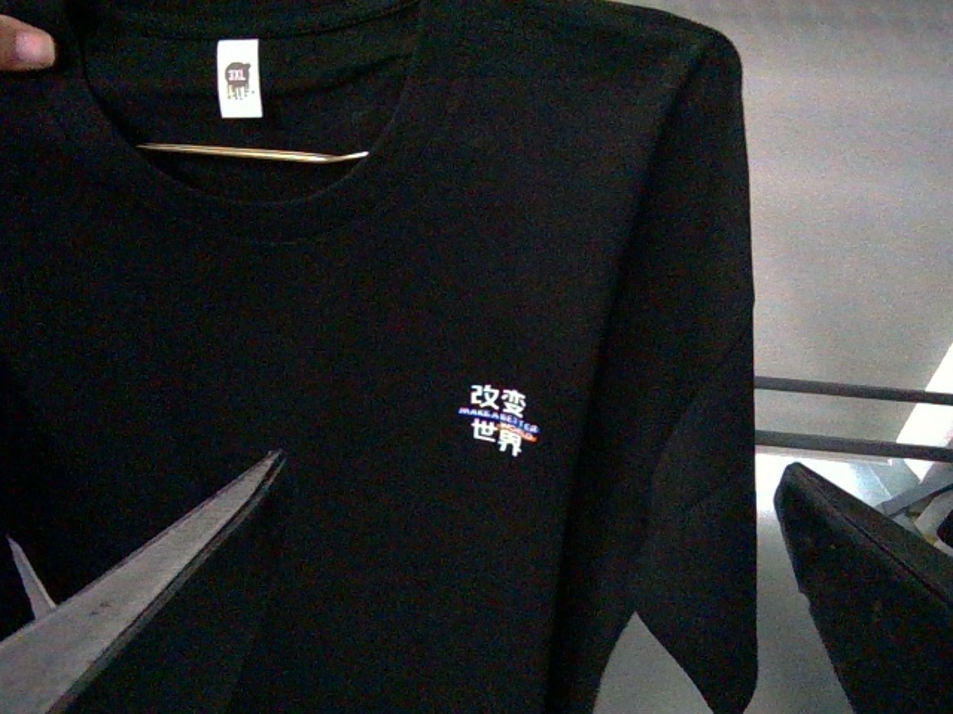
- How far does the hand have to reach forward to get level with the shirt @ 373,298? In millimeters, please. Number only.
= 175
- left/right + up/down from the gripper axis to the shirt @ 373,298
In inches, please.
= left 2.3 / down 1.7
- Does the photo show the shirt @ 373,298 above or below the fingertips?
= above
